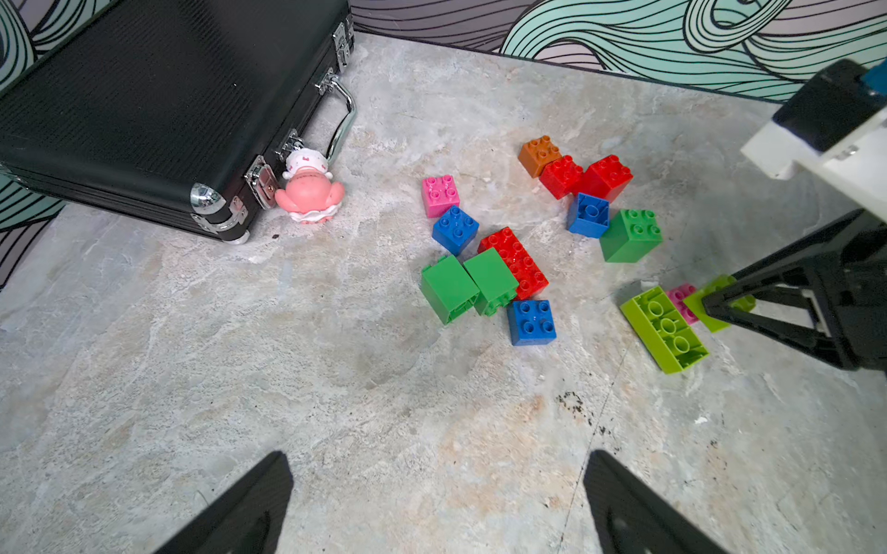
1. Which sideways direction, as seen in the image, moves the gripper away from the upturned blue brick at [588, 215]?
Left
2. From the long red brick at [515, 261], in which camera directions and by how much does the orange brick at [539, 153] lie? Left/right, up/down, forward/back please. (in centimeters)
Right: 4.0 cm / up: 11.2 cm / forward: 5.5 cm
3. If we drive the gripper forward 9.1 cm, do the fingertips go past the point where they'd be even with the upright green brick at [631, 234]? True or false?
False
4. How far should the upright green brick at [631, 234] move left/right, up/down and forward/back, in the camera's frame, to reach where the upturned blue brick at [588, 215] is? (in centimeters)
Left: 2.6 cm / up: 2.2 cm / forward: 2.7 cm
